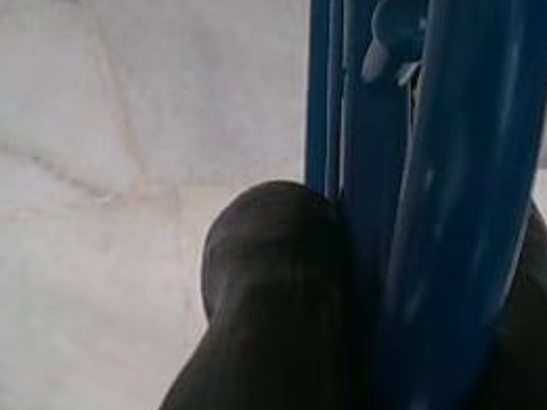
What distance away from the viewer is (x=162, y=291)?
0.690 metres

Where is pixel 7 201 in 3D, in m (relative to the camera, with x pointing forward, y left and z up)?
(0.673, 0.211, 0.002)

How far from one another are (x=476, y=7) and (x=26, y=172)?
0.636 meters

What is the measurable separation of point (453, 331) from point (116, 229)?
2.059 feet

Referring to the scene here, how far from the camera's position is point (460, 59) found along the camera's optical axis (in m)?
0.061

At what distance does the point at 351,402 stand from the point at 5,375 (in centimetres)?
73.0

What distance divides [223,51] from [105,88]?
94 mm

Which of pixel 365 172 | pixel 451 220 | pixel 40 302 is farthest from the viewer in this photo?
pixel 40 302

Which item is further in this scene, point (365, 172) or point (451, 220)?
point (365, 172)

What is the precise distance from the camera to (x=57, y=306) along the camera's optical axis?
70.1 cm

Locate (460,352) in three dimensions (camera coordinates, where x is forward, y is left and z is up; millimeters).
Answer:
(61, -14, -11)

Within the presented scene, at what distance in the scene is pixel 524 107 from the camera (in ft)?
0.195

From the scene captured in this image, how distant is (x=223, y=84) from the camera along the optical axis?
0.624 m

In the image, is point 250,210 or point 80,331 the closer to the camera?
point 250,210

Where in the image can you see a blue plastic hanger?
(443, 109)

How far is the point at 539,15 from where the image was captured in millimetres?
63

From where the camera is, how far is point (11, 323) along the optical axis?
71.0cm

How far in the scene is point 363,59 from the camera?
0.299 feet
